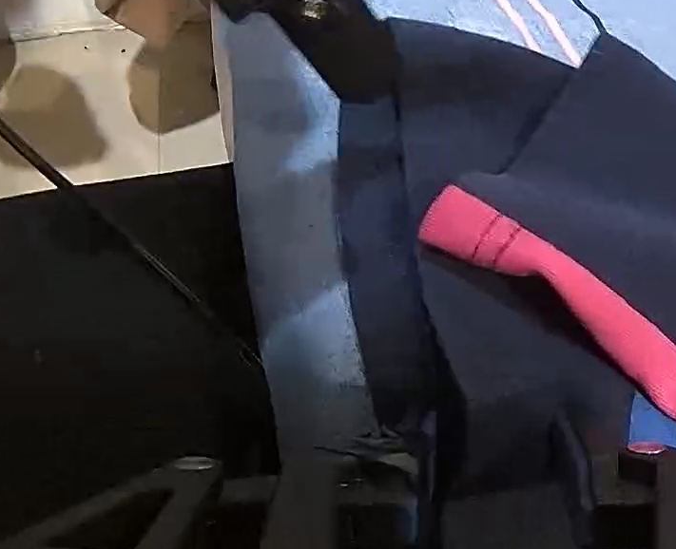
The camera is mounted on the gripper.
**Question:** i need the depth for pixel <566, 222>
**Answer:** 155 millimetres

**Question:** What's the distance to pixel <621, 70> from the camera position?
**Answer:** 180 millimetres

**Question:** Is it the case that pixel <84, 54> is closer to the camera than pixel <492, 123>? True or false?
**Answer:** false

**Question:** Am I right that pixel <531, 361> is closer to the camera than pixel <237, 496>, or not? True or false?
**Answer:** false

**Question:** Measure the straight-line distance from pixel <281, 513> to pixel <566, 222>.
**Answer:** 104 millimetres

**Question:** How far does pixel <281, 513> lie from the point of view of this shot?
**Answer:** 79 millimetres

**Question:** Now find how far pixel <531, 361> is from pixel <621, 70>.
**Answer:** 89 millimetres

